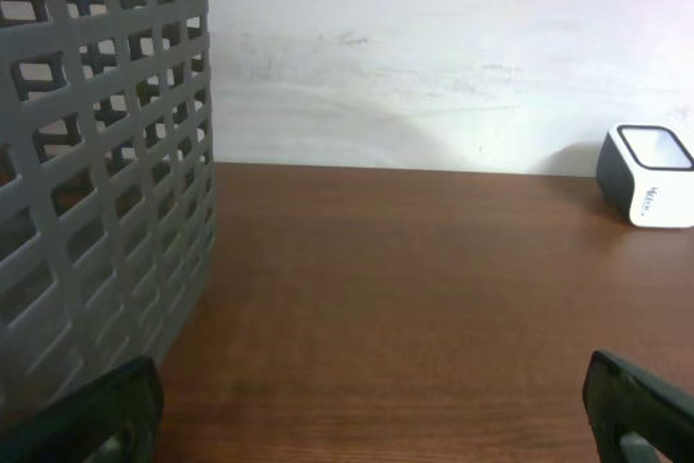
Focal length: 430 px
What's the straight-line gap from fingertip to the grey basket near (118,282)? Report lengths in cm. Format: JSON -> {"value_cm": 17.3}
